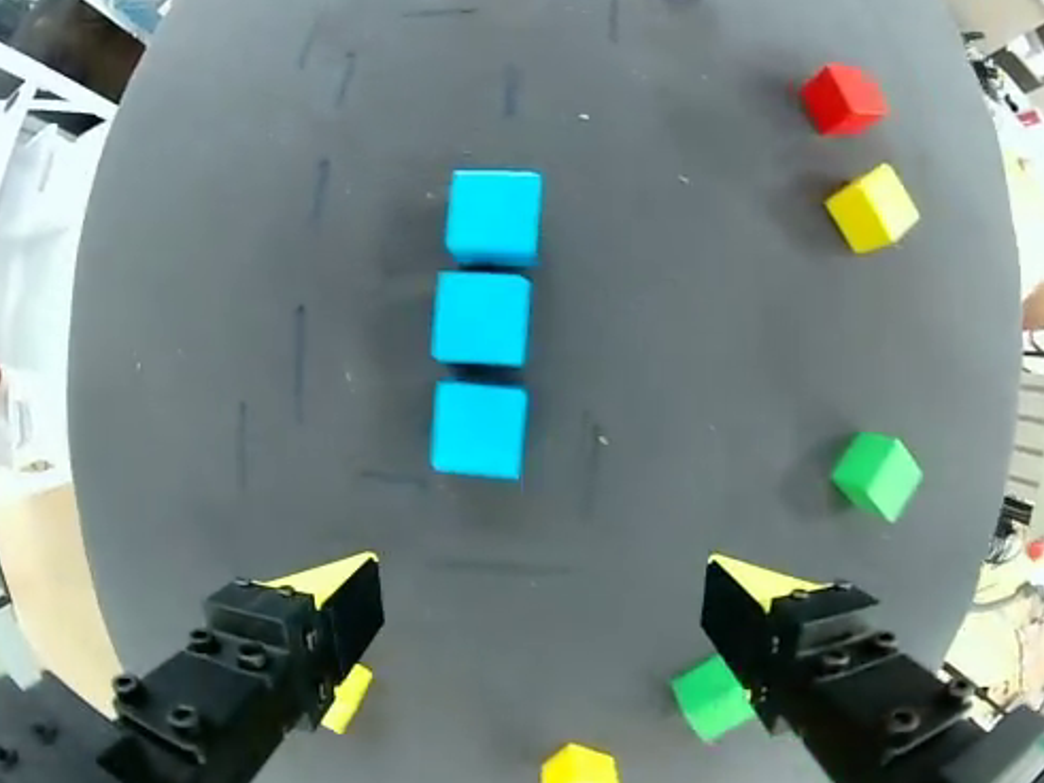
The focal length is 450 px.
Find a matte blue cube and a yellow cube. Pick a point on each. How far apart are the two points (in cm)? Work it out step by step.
Matte blue cube: pixel (481, 420), depth ≈ 15.0 cm
Yellow cube: pixel (872, 209), depth ≈ 14.6 cm
Offset across the image ≈ 19.2 cm
Depth offset = 15.0 - 14.6 = 0.4 cm
Distance = √(offset across the image² + depth offset²) = √(19.2² + 0.4²) = 19.2 cm
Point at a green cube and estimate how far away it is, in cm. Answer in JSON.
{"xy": [877, 473], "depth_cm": 15.6}
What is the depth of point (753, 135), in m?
0.171
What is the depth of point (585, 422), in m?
0.180
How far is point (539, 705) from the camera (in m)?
0.191
